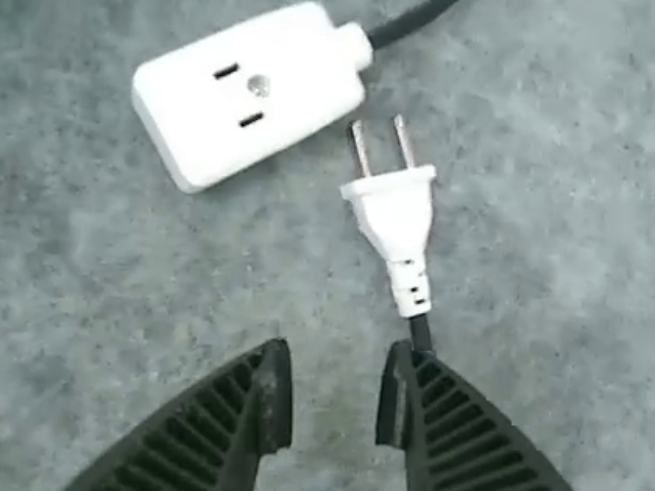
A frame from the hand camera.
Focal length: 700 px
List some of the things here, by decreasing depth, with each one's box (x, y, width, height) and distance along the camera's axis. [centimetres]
1. white power plug: [340, 115, 95, 203]; 18.0 cm
2. white power plug: [133, 2, 240, 191]; 15.8 cm

